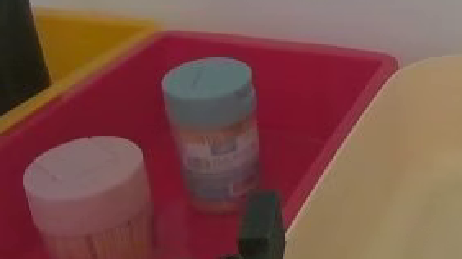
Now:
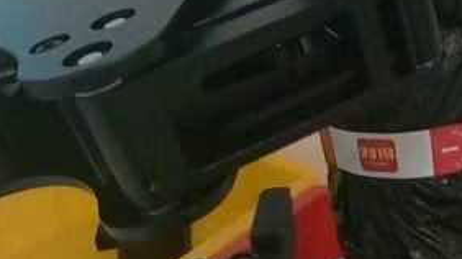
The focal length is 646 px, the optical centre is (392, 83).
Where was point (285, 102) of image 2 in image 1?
moved
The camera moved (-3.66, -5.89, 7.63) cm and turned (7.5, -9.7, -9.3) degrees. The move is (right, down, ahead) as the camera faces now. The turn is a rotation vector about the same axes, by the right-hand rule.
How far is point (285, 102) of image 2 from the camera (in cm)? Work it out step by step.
In image 1: it moved, so can't triangulate
Depth by eye ≈ 8.8 cm
